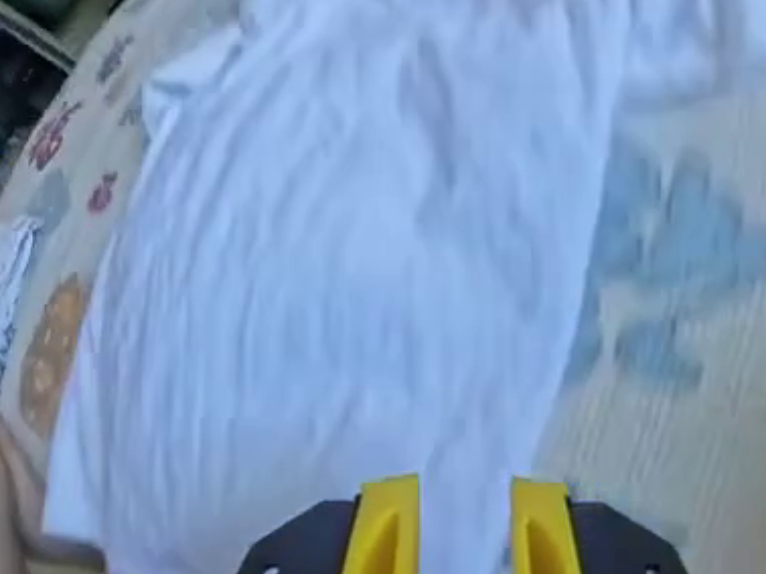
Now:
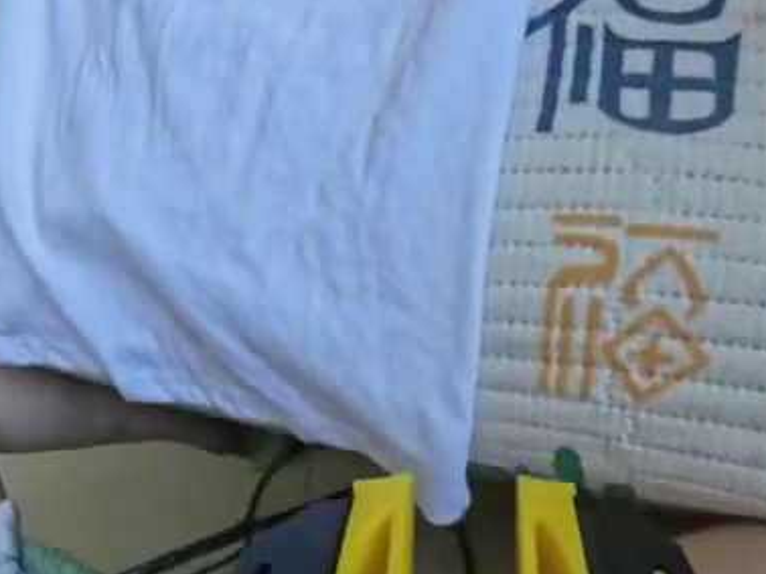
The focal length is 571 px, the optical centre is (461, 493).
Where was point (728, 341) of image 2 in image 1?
out of view
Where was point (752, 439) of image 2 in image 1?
out of view
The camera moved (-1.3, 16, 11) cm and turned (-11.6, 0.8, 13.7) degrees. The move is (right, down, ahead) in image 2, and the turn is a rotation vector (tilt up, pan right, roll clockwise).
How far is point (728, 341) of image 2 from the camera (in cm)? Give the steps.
Match in image 1: out of view, so can't triangulate
Depth ≈ 17.9 cm
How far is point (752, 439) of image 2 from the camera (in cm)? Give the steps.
Match in image 1: out of view, so can't triangulate
Depth ≈ 18.7 cm
